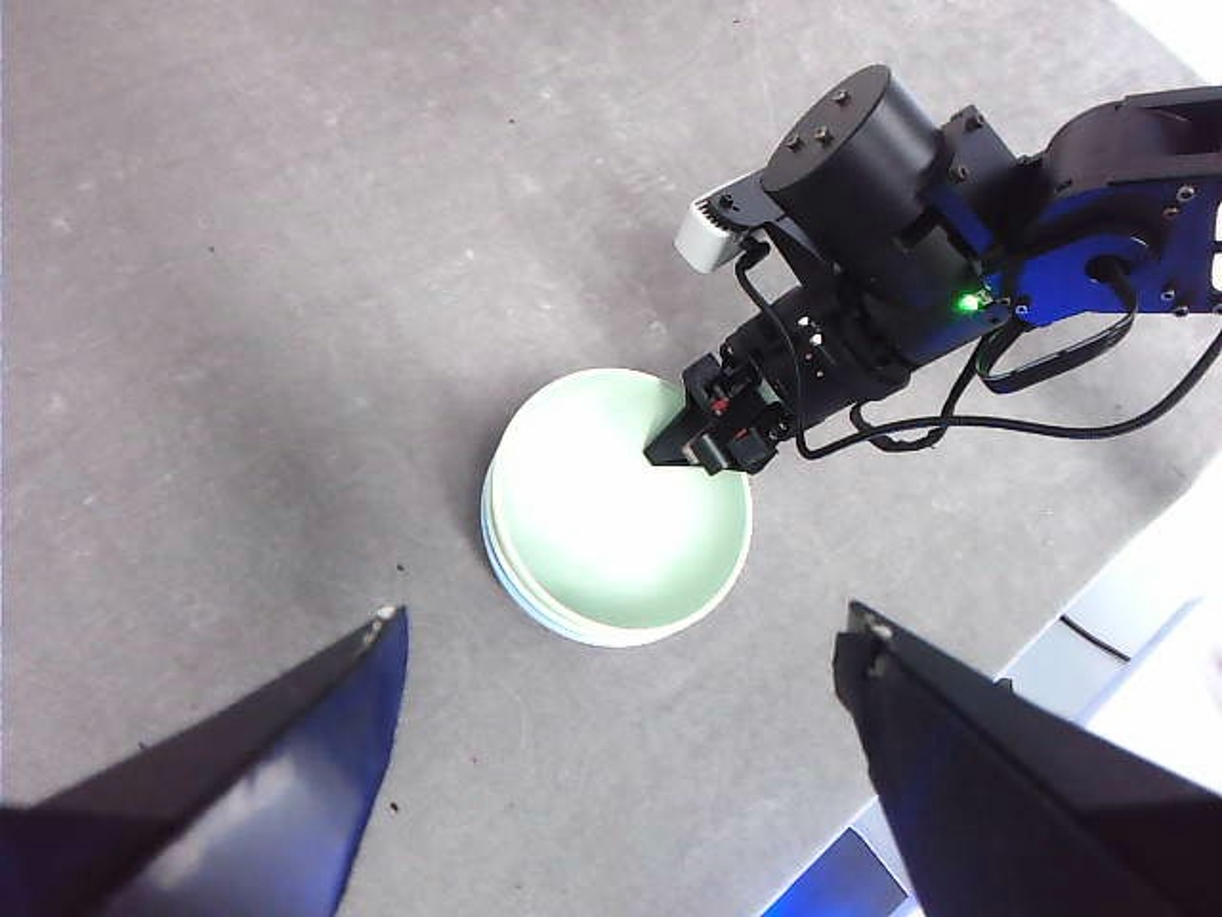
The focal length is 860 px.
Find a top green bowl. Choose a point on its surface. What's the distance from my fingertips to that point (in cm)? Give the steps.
Where the fingertips would meet: at (624, 634), depth ≈ 13.3 cm
Top green bowl: at (615, 505), depth ≈ 48.1 cm
Forward = object depth - fingertip depth = 48.1 - 13.3 = 34.8 cm
Right of the fingertips ≈ -0.5 cm
Down from the fingertips ≈ -0.1 cm
Distance = √(forward² + right² + down²) = √(34.8² + (-0.5)² + (-0.1)²) = 34.8 cm
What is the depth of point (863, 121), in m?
0.31
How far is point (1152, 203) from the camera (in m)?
0.28
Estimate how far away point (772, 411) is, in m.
0.42
